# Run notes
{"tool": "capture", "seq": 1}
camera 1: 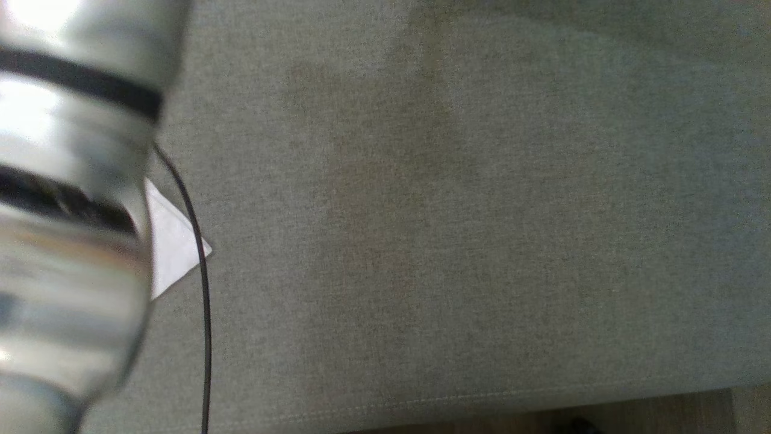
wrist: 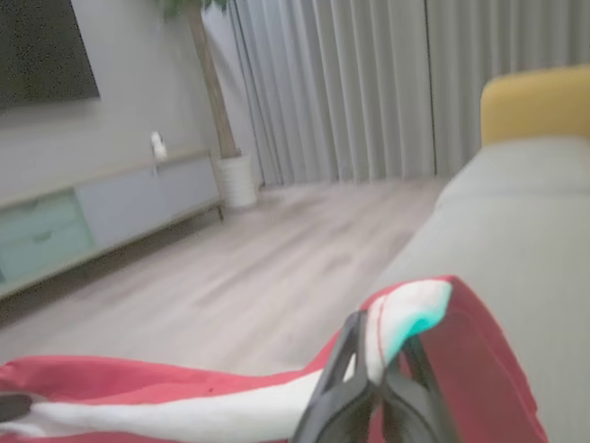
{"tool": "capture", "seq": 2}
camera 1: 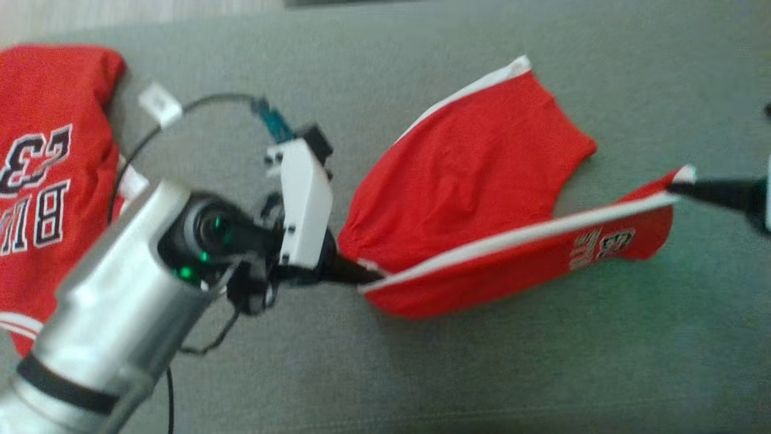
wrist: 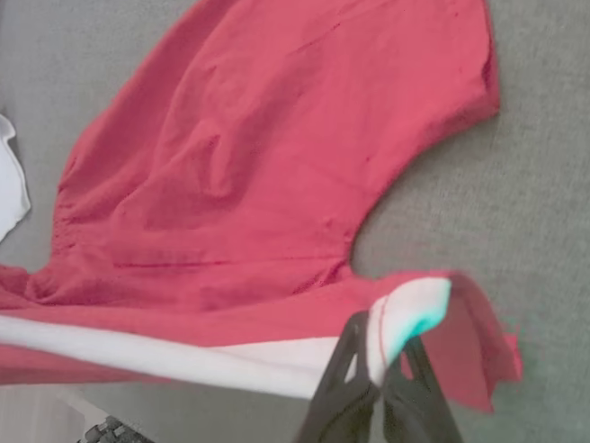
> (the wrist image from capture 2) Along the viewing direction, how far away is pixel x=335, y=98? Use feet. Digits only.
0.8
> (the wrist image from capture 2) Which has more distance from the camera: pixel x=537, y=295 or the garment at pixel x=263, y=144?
garment at pixel x=263, y=144
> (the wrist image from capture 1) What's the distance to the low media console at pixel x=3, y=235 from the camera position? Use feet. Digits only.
7.0
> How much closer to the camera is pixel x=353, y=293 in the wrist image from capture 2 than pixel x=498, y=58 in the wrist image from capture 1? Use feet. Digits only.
9.8
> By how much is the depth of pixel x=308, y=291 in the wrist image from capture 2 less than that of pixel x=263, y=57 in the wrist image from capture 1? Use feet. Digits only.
12.6
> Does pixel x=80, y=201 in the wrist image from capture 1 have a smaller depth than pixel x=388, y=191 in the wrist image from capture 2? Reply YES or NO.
NO
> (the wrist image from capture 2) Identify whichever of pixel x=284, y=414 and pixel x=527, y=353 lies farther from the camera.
pixel x=284, y=414
